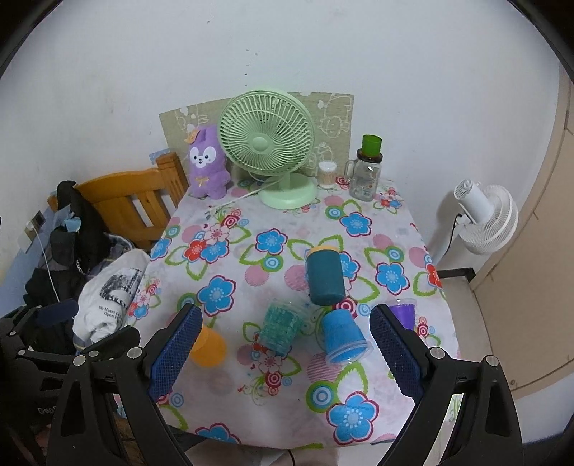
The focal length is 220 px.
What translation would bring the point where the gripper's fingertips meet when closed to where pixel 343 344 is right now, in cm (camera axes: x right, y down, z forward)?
(8.4, 10.8, 16.2)

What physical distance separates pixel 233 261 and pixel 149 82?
0.620 m

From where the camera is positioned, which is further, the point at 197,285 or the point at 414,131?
the point at 414,131

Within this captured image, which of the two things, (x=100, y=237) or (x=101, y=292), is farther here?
(x=100, y=237)

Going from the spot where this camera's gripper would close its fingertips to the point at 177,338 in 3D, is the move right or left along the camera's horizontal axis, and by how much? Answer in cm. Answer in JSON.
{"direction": "left", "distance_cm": 4.8}

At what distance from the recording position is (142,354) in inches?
2.60

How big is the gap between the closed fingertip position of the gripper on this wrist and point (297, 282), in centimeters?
32.2

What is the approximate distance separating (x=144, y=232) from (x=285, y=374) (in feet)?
2.979

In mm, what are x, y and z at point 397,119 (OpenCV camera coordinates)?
(348, -390, 540)

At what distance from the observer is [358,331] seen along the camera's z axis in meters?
0.309

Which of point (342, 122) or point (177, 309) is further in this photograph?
point (342, 122)

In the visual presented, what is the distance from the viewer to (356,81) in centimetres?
47.0

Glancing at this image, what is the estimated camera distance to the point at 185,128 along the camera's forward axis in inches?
22.92

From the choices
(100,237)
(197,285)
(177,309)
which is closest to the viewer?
(177,309)

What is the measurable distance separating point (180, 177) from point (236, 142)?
362 millimetres

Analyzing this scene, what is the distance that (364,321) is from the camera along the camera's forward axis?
0.378m

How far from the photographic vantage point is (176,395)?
293mm

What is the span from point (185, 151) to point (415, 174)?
81.5 cm

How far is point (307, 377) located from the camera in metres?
0.318

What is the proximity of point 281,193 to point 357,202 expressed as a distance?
223 mm

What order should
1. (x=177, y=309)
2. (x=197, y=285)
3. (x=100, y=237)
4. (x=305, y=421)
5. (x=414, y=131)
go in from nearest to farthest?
(x=305, y=421) < (x=177, y=309) < (x=197, y=285) < (x=414, y=131) < (x=100, y=237)

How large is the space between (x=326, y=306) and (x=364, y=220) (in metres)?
0.270

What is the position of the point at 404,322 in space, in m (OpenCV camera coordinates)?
(0.197, 0.128, 0.312)

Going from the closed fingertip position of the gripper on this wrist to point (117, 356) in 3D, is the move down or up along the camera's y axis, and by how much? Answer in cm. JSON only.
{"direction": "down", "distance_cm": 3.3}

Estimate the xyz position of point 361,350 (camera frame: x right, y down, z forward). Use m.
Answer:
(0.128, 0.178, 0.327)

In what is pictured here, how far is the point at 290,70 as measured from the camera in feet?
1.509

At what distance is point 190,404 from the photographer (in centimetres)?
28.3
